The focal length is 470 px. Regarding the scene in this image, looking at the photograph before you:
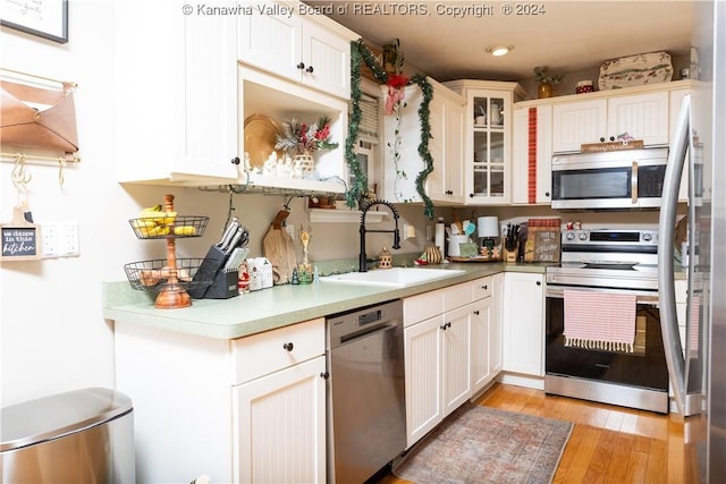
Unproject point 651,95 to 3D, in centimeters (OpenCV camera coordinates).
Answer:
(198, -100, 321)

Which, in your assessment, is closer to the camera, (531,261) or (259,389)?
(259,389)

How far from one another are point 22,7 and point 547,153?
3.25 meters

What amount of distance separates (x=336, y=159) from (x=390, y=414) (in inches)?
47.2

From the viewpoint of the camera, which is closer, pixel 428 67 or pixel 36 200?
pixel 36 200

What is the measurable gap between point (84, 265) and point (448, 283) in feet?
5.62

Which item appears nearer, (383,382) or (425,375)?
(383,382)

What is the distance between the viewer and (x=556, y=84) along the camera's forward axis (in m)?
3.75

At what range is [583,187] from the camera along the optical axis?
335cm

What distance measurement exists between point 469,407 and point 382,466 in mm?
1133

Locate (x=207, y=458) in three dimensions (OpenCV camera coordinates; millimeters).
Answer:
(-480, 666, 1438)

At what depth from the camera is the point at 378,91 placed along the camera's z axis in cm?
292

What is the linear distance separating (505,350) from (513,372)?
0.17 m

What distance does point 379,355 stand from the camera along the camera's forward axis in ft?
6.45

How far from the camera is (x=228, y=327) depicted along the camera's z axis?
1.33m

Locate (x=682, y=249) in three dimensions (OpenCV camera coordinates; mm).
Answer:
(2043, 51, 2992)

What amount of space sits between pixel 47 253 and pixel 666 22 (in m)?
3.38

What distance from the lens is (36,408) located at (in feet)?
4.37

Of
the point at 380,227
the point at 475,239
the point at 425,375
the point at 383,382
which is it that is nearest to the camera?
the point at 383,382

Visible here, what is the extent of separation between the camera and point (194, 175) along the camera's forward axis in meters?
1.59

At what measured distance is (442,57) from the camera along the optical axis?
11.0 feet

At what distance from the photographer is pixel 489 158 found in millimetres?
3639

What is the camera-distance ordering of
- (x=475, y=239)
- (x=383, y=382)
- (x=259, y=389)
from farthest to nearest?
(x=475, y=239)
(x=383, y=382)
(x=259, y=389)
